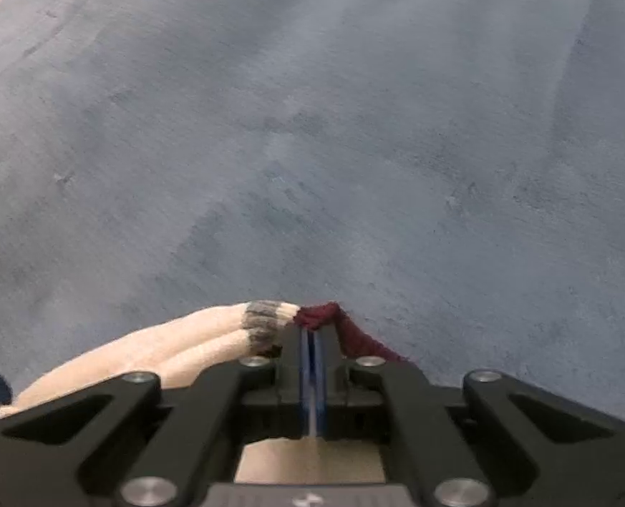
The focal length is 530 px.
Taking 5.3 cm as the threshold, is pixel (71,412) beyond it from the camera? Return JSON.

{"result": true}

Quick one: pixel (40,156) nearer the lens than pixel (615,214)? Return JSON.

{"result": false}

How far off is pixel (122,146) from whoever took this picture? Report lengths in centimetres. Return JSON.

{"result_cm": 21.3}

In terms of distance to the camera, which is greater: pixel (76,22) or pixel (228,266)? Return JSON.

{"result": "pixel (76,22)"}

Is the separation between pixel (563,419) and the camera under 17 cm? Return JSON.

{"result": true}

